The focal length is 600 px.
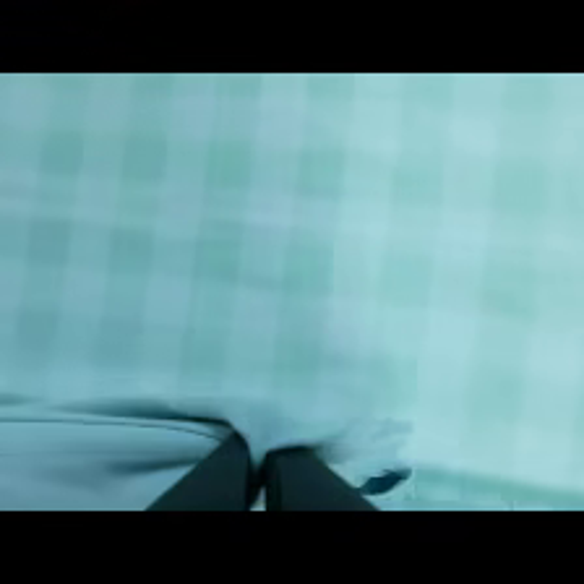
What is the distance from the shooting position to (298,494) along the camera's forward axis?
0.143m

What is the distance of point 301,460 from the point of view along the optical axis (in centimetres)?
16.3

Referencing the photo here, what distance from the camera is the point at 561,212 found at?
461 millimetres

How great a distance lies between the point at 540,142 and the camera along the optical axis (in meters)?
0.464

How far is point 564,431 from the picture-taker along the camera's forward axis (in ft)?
1.487
